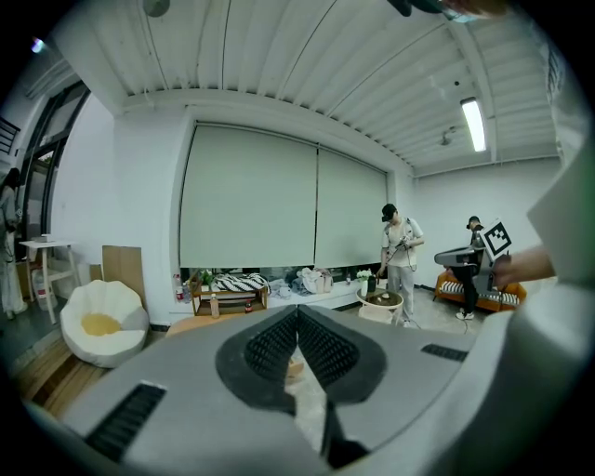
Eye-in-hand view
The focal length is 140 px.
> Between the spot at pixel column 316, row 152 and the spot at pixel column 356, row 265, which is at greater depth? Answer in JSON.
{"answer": "spot at pixel column 356, row 265"}
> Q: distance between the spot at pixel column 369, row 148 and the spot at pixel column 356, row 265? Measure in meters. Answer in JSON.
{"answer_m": 2.09}
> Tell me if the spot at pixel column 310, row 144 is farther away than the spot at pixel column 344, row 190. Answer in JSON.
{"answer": false}
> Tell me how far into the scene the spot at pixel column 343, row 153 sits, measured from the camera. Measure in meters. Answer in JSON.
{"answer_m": 2.11}
